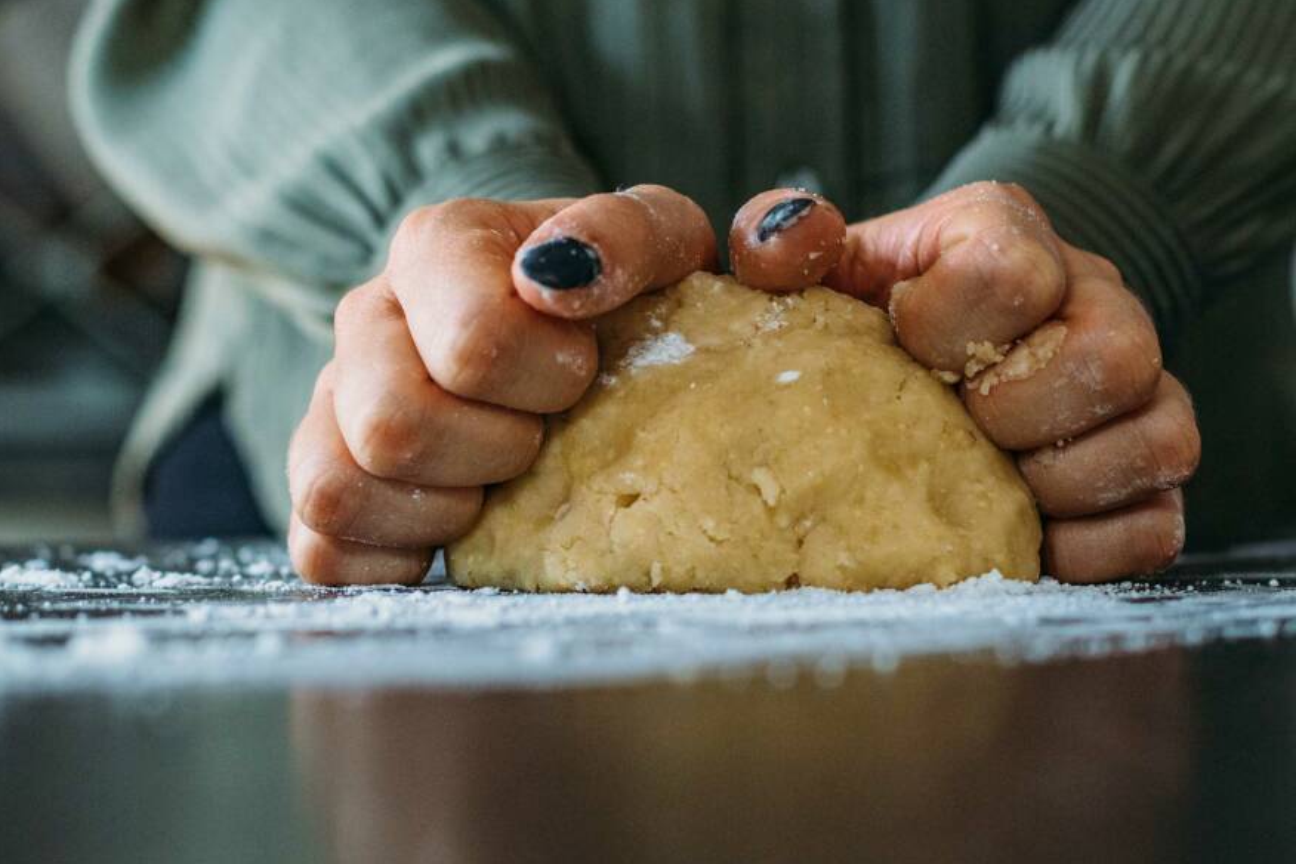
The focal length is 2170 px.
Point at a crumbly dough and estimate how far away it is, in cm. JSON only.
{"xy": [753, 460], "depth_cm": 66.7}
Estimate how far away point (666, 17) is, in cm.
95.0
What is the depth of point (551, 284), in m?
0.623
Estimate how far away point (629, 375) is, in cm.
68.4
